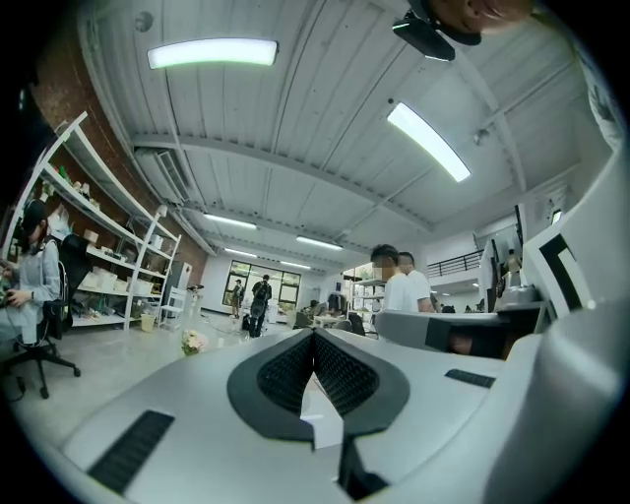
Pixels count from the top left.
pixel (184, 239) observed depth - 12.5ft
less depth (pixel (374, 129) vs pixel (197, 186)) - pixel (374, 129)
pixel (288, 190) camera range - 8.3ft
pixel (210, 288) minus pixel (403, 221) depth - 7.1ft
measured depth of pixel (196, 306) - 13.6ft
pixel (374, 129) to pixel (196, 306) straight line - 20.9ft
